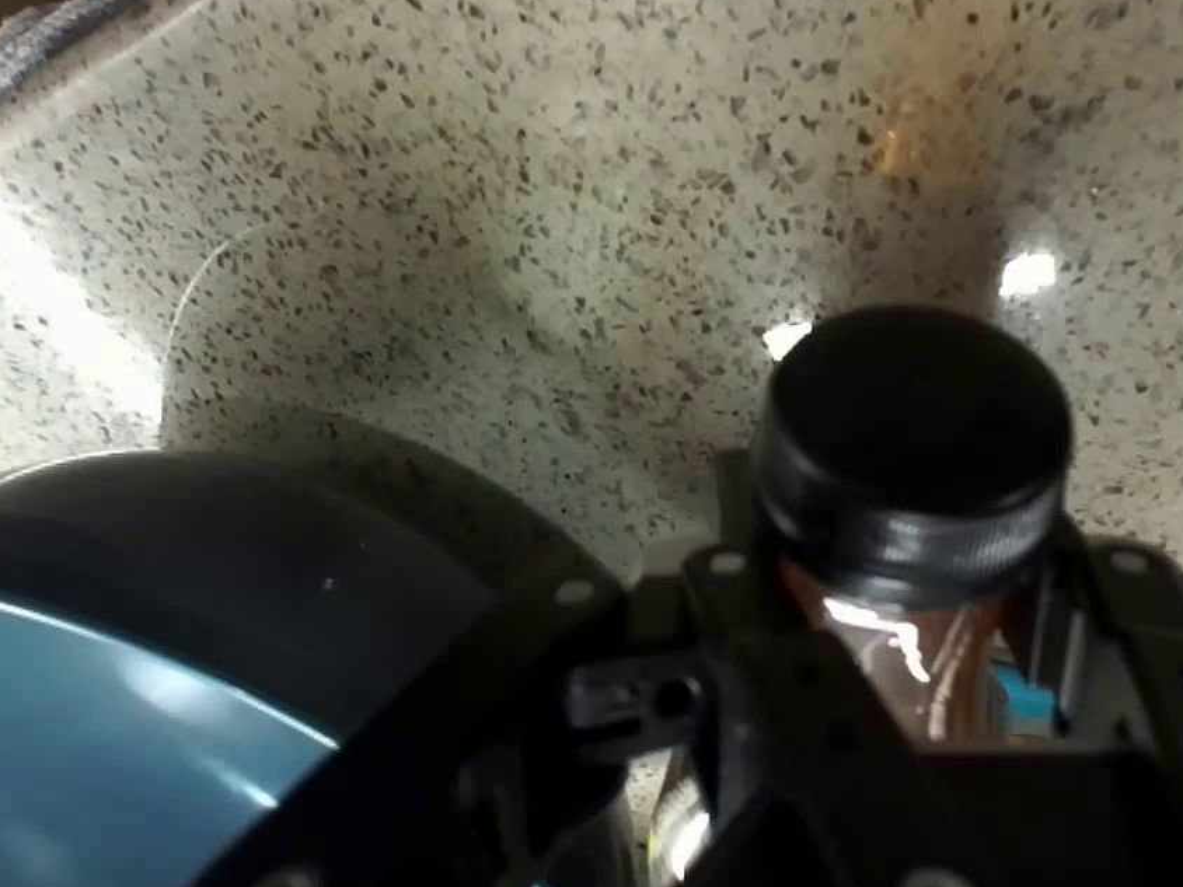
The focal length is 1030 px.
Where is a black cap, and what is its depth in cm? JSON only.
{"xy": [911, 446], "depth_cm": 13.1}
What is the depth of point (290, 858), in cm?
8.1
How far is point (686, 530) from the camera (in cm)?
33.3
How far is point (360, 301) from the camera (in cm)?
30.6
